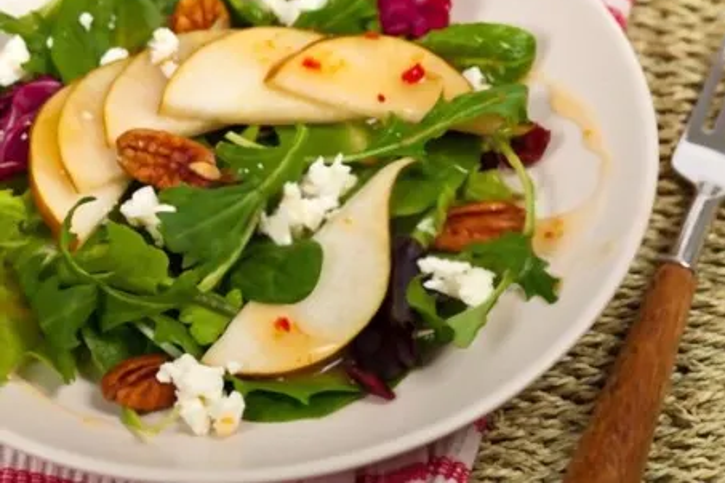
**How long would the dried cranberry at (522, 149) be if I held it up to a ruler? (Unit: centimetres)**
2.2

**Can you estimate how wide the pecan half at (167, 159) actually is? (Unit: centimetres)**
1.5

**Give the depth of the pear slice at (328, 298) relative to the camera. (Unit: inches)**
19.6

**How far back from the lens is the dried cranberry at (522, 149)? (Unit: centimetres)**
54.2

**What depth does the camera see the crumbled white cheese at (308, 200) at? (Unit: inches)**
20.2

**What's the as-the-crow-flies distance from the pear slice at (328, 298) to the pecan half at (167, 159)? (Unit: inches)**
2.5

